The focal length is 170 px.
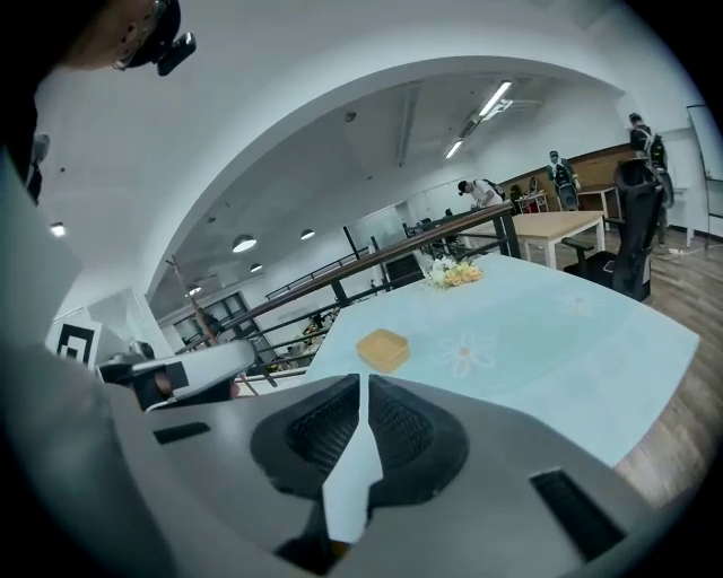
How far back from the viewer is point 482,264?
0.774 meters

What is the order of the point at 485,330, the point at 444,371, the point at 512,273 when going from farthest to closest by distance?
the point at 512,273 > the point at 485,330 > the point at 444,371

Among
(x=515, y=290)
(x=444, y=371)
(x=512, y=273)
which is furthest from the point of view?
(x=512, y=273)

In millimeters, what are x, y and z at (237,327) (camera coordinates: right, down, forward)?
(-1319, 386, 1543)

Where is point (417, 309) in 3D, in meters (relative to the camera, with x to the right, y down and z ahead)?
(0.219, 0.075, 0.665)

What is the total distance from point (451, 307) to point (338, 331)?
0.507 metres

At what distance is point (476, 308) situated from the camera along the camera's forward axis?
49.4 centimetres

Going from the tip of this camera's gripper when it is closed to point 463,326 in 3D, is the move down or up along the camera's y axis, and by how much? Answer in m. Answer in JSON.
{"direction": "down", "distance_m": 0.050}

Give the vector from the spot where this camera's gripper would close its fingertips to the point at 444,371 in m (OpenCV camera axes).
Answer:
(0.191, 0.129, 0.236)

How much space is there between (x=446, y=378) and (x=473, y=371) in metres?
0.060

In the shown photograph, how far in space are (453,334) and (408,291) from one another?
0.466m

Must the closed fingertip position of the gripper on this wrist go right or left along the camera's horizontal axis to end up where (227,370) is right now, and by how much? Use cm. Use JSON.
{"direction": "left", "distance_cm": 10.1}

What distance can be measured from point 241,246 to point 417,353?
12.631ft

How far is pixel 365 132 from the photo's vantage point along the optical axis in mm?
3031

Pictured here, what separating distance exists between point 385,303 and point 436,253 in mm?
3415

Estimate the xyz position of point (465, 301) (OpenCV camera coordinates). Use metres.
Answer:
(0.367, 0.038, 0.554)

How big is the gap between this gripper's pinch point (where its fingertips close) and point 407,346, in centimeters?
35.6

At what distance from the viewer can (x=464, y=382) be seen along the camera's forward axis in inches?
11.52

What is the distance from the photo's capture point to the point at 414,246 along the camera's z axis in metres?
1.023

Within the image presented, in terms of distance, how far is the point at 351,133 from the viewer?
2929 mm

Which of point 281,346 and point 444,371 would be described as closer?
point 444,371

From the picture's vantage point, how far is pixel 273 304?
4.304 ft

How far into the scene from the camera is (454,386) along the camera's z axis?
29.6cm

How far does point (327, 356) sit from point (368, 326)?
8.25 inches

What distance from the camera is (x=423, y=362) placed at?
39.8cm

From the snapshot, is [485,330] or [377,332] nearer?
[485,330]

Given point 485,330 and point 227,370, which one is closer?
point 227,370
